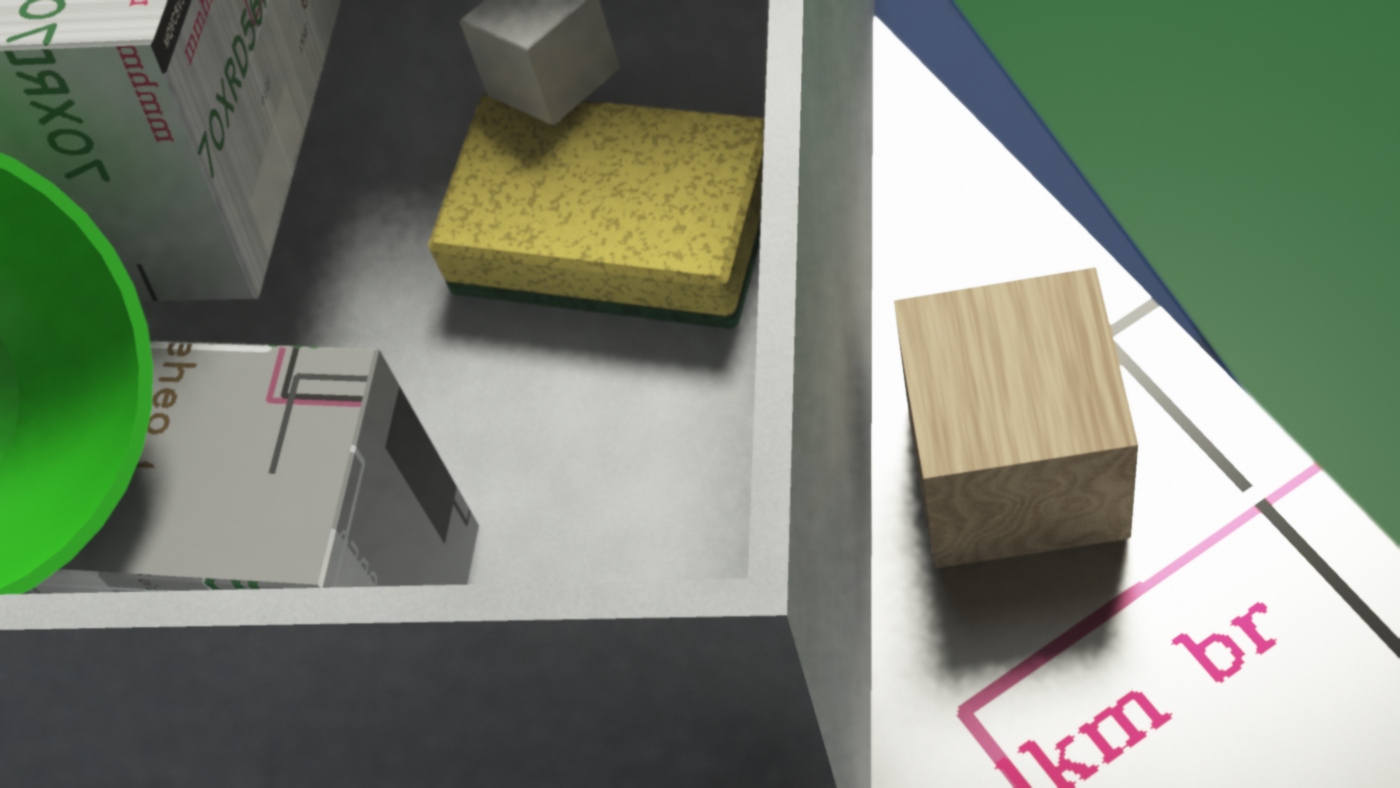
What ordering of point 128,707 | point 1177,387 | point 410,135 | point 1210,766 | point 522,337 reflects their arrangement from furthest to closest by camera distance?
point 410,135, point 522,337, point 1177,387, point 1210,766, point 128,707

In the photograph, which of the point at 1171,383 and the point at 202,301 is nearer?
the point at 1171,383

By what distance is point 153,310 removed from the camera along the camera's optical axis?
0.579 m

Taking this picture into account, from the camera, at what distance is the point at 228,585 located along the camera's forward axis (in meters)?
0.424

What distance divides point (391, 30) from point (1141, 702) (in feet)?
1.015

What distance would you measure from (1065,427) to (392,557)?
159 millimetres

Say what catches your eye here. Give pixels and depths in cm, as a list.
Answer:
- block (540, 53): 53.6 cm
- cube (1018, 417): 46.5 cm

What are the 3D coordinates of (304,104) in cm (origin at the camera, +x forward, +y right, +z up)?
(52.2, -10.4, 7.6)

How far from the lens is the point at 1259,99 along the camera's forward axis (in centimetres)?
157.6

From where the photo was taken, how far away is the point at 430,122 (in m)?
0.598

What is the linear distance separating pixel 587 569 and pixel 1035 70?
1.191 meters

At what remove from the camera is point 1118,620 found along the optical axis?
489mm

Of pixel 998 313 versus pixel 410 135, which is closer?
pixel 998 313

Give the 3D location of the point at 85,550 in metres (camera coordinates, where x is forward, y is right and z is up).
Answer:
(0.432, -0.134, -0.034)

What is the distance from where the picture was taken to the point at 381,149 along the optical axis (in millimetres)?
595

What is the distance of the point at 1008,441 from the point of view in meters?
0.462

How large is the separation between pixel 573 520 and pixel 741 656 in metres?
0.193

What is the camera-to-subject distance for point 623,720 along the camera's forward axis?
1.194 feet
